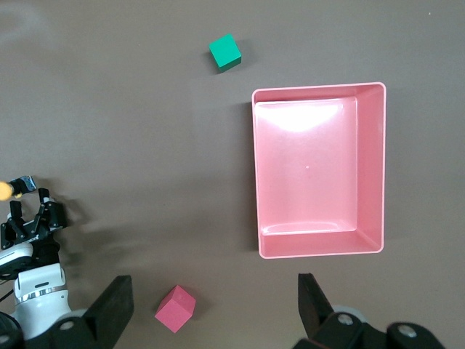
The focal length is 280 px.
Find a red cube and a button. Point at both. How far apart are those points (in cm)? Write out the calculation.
Red cube: pixel (175, 309), depth ~ 60.7 cm
Button: pixel (9, 189), depth ~ 57.1 cm
Difference in the image plane ~ 42.5 cm
Depth difference = 60.7 - 57.1 = 3.6 cm
Total distance = sqrt(difference in the image plane**2 + depth difference**2) = sqrt(42.5**2 + 3.6**2) = 42.7 cm
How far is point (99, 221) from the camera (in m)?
0.650
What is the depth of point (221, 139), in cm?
61.8
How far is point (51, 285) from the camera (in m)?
0.481
